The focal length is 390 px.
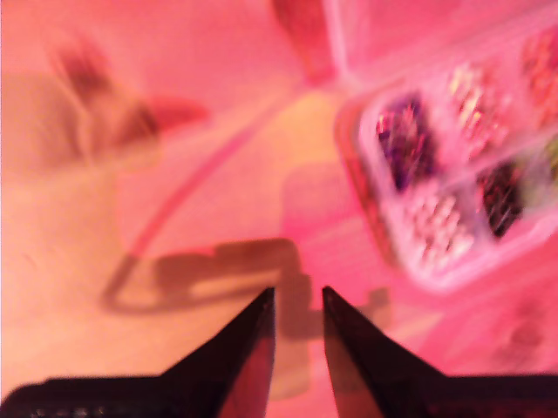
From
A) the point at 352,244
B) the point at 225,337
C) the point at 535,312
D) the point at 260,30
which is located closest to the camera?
the point at 225,337

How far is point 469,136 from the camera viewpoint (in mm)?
128

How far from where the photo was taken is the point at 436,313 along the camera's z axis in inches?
5.99

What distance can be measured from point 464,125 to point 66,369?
0.152 m

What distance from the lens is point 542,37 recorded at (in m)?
0.127

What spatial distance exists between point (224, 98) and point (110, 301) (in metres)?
0.075

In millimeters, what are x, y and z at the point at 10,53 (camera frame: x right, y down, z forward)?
(-76, -44, 109)

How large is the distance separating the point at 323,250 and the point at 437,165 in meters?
0.047

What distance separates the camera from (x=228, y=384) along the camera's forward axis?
0.077 metres

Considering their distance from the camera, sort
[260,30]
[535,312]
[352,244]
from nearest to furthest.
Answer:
[260,30] → [352,244] → [535,312]

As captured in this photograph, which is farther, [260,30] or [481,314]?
[481,314]

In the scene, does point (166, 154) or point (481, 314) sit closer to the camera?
point (166, 154)

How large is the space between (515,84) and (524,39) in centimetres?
1.4

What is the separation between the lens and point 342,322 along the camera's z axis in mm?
103

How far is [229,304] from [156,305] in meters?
0.024

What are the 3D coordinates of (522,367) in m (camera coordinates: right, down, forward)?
(0.099, 0.064, 0.165)

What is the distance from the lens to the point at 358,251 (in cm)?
14.1

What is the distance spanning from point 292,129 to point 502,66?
7.0 centimetres

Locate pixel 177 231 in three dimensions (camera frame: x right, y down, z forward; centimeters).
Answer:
(-3.5, 0.6, 12.8)

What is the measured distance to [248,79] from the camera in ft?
0.400

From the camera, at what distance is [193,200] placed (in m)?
0.127

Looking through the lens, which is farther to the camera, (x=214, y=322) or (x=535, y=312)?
(x=535, y=312)

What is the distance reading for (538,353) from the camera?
0.165 m
